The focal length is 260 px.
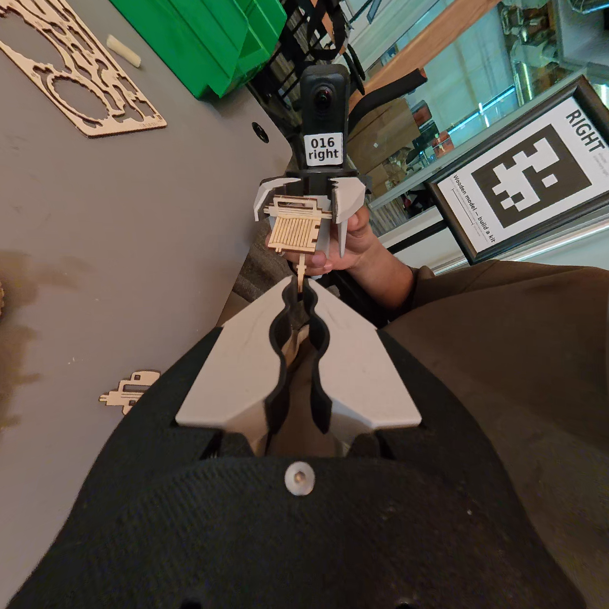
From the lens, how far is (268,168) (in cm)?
38.7

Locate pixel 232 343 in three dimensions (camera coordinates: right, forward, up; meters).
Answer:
(-0.025, 0.088, -0.014)

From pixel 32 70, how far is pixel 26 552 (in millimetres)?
280

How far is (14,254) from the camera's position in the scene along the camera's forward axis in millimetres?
138

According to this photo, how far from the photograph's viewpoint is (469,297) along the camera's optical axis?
31.2cm

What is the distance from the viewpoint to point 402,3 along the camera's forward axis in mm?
4483

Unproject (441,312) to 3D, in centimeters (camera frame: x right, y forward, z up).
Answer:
(16.9, 31.5, -1.0)

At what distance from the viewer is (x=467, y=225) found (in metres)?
0.61

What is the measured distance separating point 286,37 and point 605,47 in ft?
10.21

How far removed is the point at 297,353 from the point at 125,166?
289 millimetres

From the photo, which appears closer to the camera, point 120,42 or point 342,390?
point 342,390

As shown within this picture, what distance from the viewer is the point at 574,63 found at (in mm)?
2658

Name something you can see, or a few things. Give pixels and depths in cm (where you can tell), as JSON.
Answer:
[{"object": "emptied wooden parts sheet", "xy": [82, 79], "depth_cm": 20.1}, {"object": "slatted wooden subassembly", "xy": [294, 226], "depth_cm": 15.4}, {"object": "small pale stick", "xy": [123, 55], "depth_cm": 24.2}, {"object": "thin wooden strip", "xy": [300, 272]}, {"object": "grey table", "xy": [132, 230], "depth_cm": 19.2}]

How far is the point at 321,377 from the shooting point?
7.6 centimetres

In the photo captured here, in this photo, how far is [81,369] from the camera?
0.14 m

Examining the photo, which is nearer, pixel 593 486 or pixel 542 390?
pixel 593 486

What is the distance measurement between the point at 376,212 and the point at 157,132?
418.0cm

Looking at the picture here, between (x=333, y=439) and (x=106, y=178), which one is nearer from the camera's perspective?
(x=106, y=178)
